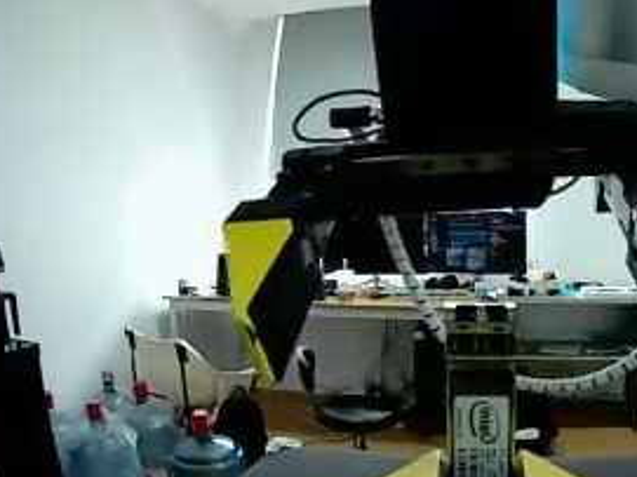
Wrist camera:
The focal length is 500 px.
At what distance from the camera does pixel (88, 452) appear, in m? 1.478
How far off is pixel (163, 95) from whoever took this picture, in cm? 267.4
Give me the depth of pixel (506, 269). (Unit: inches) 99.6
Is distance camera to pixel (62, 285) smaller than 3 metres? Yes.
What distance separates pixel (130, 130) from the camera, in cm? 245.5
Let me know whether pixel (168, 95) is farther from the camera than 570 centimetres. No.
